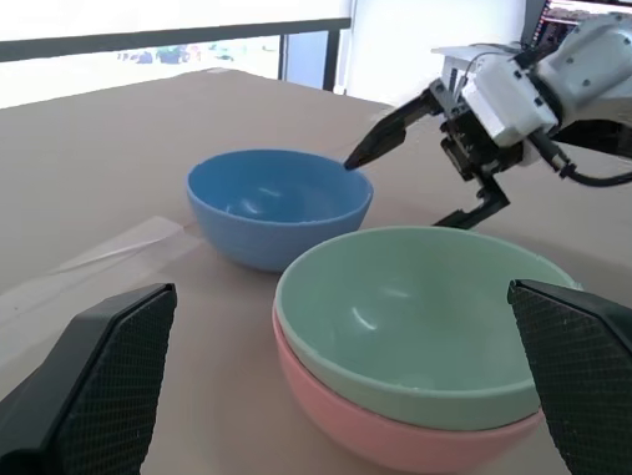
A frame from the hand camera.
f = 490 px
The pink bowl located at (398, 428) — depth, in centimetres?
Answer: 18.0 centimetres.
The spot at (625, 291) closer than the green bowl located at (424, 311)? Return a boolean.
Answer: False
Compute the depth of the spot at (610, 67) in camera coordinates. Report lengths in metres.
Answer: 0.326 metres.
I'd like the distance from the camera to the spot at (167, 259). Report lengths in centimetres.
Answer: 36.7 centimetres.
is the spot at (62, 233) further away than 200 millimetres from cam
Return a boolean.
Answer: True
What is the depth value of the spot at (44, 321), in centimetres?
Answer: 29.9 centimetres.
